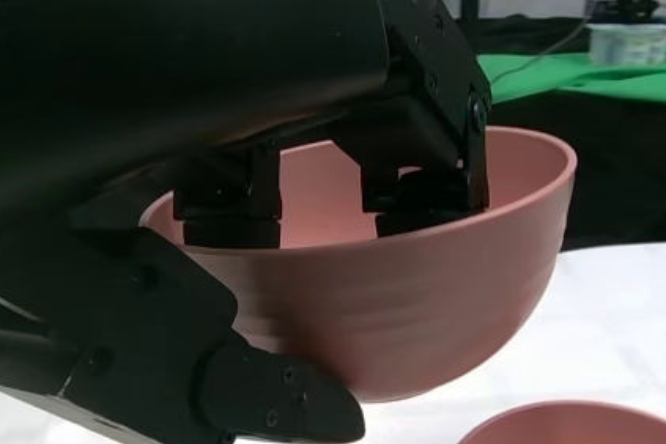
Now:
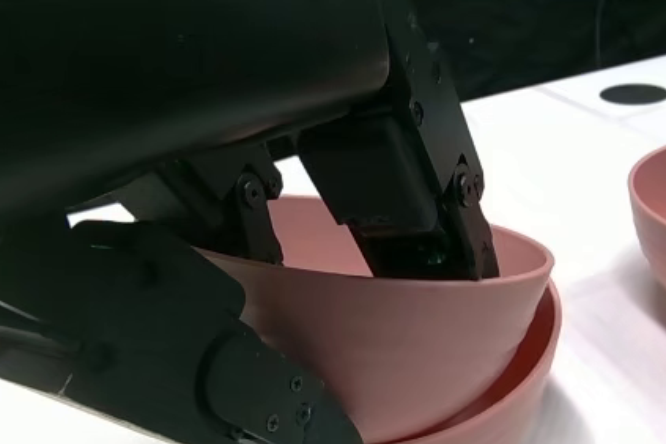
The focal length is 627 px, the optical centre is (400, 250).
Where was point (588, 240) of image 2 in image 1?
out of view
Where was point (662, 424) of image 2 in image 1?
out of view
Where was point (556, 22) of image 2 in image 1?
out of view
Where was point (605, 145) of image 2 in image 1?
out of view
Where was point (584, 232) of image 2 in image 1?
out of view
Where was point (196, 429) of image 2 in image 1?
on the gripper
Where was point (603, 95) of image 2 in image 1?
out of view
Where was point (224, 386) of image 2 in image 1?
on the gripper
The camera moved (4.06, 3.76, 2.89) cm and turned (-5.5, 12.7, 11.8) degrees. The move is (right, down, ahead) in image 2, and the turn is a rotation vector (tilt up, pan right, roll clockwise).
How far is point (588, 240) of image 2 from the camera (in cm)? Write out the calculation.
Match in image 1: out of view, so can't triangulate
Depth by eye: about 35.1 cm
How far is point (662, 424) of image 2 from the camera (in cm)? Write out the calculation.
Match in image 1: out of view, so can't triangulate
Depth by eye: about 23.1 cm
